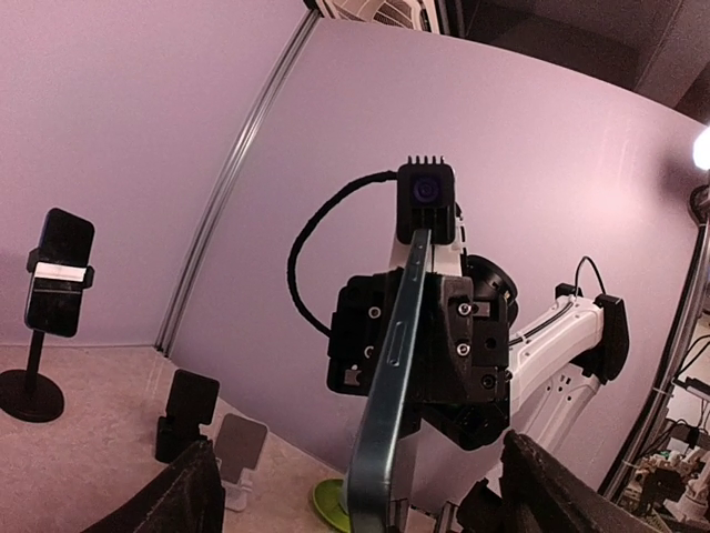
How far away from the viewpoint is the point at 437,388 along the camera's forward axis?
18.9 cm

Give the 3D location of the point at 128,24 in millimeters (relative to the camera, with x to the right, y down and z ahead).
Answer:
(-390, -414, 501)

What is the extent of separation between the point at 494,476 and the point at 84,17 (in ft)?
2.927

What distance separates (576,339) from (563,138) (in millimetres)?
487

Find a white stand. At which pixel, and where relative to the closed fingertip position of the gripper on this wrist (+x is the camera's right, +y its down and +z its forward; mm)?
(239, 450), offset (-153, 186, 361)

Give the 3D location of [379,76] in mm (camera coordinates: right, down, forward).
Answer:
(54, -435, 822)

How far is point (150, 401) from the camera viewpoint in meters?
0.585

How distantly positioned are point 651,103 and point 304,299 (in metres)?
0.867

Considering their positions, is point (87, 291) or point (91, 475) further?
point (87, 291)

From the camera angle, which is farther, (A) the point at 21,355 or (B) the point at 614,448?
(B) the point at 614,448

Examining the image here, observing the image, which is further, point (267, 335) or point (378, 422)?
point (267, 335)

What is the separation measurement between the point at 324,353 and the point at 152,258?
1.385ft

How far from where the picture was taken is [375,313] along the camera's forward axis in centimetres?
21.0

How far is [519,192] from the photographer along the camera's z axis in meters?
0.695

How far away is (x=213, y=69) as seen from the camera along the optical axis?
2.373ft

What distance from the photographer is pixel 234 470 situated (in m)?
0.448

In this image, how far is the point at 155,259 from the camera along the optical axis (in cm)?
78.1

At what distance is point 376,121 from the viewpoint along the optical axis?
0.807 m
